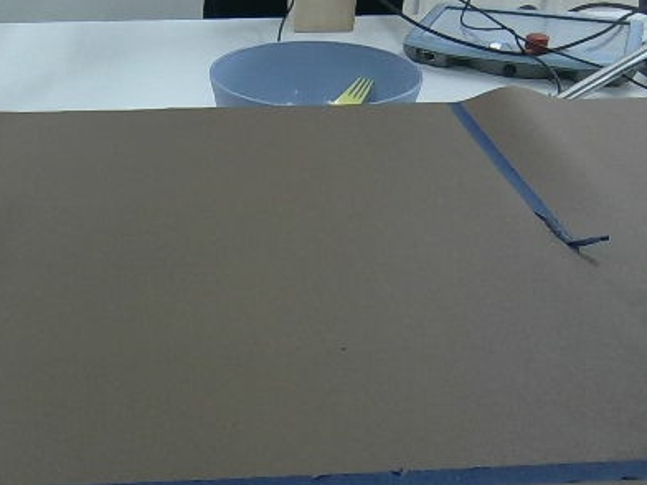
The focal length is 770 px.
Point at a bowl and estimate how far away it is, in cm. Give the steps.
Position in the image: (278, 73)
Opposite edges: (210, 75), (419, 71)
Span in pixels = √((419 − 210)² + (75 − 71)²) = 209 px
Physical span ≈ 19.7 cm
Distance = focal length × physical span ÷ span in pixels = 770 × 19.7 ÷ 209 = 72.6 cm
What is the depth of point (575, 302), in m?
0.39
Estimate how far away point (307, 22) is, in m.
1.15
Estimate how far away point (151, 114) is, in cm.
60.4
